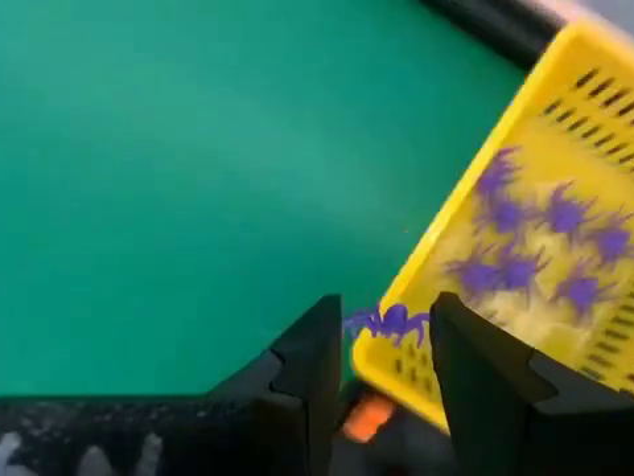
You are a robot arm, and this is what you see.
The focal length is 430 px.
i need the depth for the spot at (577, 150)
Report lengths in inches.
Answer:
about 7.4 in
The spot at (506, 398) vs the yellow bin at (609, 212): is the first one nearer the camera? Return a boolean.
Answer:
true
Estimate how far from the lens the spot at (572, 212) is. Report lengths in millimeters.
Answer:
about 190 mm
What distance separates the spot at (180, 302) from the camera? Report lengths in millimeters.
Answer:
about 228 mm
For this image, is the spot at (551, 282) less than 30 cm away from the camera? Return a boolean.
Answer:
true
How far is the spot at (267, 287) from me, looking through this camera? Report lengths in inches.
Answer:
about 8.8 in
